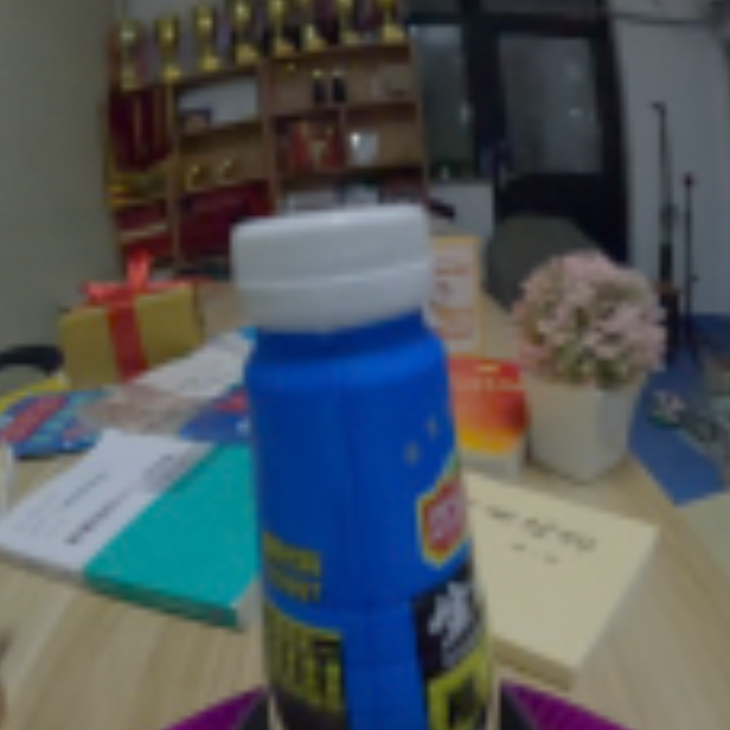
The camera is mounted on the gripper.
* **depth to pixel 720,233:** 10.5 feet
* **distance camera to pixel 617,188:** 10.6 feet
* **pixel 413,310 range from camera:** 0.4 feet
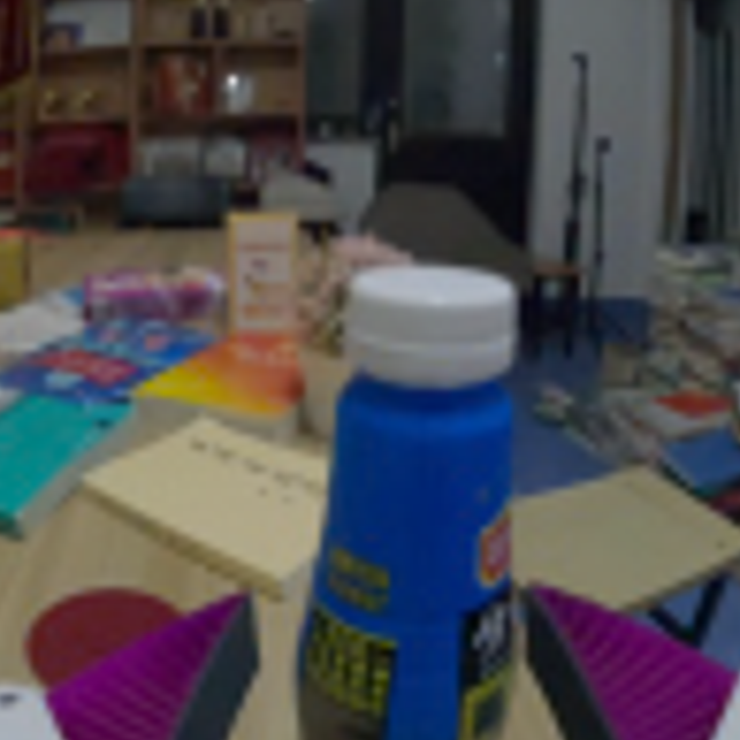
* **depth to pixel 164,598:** 1.1 feet
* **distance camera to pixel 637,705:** 0.3 feet
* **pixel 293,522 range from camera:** 1.4 feet
